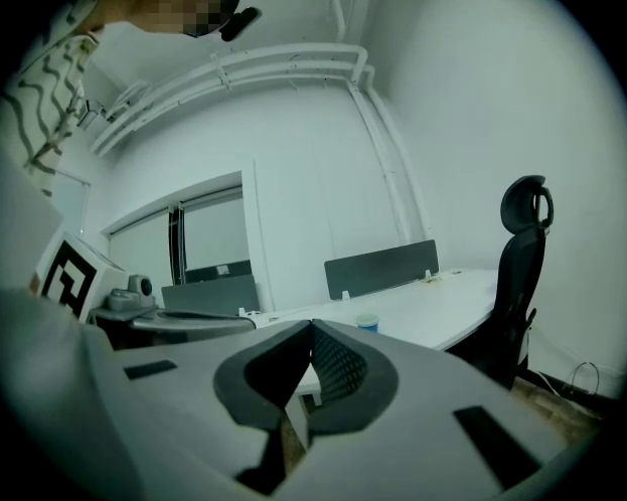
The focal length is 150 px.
Input: What's the depth of the spot at pixel (224, 168) in this frame? (Unit: cm)
Output: 101.0cm, roughly.
Input: The spot at pixel (251, 135) from the spot at pixel (216, 185), distance? (Unit: cm)
Output: Approximately 51.2cm.
Input: Please give distance of the spot at pixel (408, 264) from the spot at pixel (342, 308). (Unit: cm)
Output: It comes to 52.0cm.
Input: Estimate, in the real 3D scene, the distance from the spot at pixel (224, 168) to the spot at pixel (312, 271). (Unit: cm)
Output: Roughly 103.6cm.
